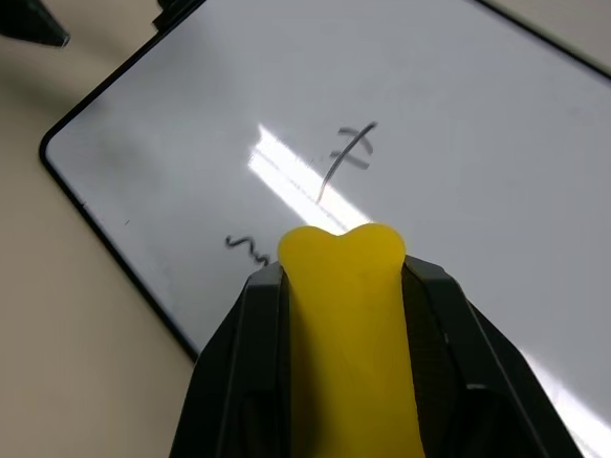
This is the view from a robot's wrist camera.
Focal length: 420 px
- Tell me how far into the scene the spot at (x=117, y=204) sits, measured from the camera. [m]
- The camera is 0.174 m from the spot at (x=117, y=204).
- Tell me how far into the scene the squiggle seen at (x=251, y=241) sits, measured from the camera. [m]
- The camera is 0.162 m from the squiggle seen at (x=251, y=241).
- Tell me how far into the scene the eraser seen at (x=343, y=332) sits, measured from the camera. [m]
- The camera is 0.088 m from the eraser seen at (x=343, y=332).
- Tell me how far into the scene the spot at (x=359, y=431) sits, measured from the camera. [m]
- The camera is 0.079 m from the spot at (x=359, y=431).
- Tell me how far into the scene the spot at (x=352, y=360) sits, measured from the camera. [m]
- The camera is 0.086 m from the spot at (x=352, y=360).
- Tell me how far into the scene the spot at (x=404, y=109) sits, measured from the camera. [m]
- The camera is 0.174 m from the spot at (x=404, y=109).
